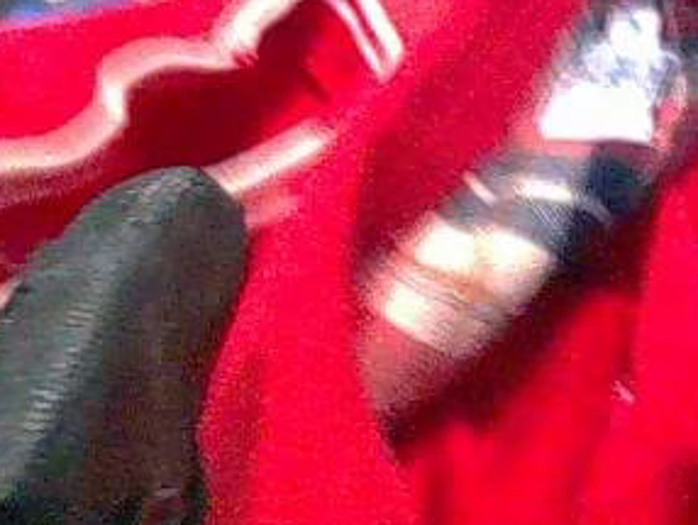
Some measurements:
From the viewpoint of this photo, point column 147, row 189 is 4 in away.
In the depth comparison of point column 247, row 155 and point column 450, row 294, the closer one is point column 450, row 294.
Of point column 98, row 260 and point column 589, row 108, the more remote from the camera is point column 589, row 108.
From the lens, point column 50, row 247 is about 3 in away.
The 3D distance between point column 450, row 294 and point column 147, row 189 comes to 3 in.
